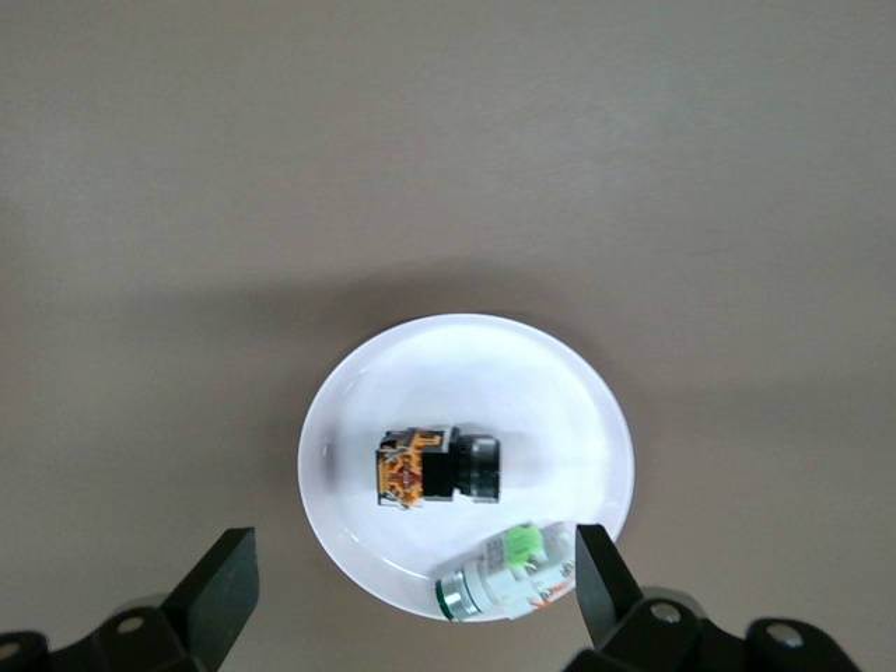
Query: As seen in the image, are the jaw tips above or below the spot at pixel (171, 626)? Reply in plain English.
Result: In the image, the jaw tips are above the spot at pixel (171, 626).
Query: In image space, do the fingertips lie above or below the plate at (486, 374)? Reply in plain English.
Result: In the picture, the fingertips are below the plate at (486, 374).
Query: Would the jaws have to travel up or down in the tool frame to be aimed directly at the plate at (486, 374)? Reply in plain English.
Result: To aim directly at the plate at (486, 374), the end effector must shift, in its own frame, up.
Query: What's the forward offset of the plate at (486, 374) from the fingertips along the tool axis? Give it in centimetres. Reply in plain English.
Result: Along the gripper's pointing direction, the plate at (486, 374) lies ahead of the fingertips by 14.1 cm.
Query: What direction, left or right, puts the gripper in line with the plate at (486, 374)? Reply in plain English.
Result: In the photo, the plate at (486, 374) is found to the right of the gripper.
